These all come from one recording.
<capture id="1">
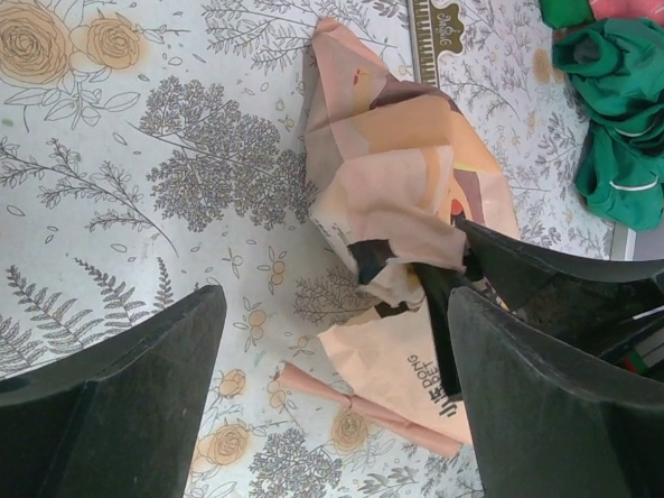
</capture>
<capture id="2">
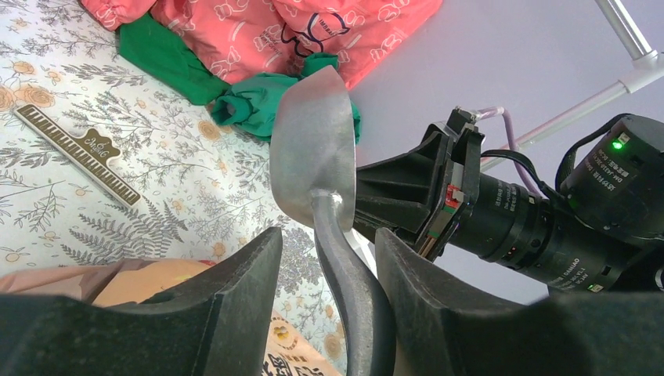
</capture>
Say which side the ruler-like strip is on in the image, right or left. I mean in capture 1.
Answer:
Right.
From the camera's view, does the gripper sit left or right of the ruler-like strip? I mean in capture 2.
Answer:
Right.
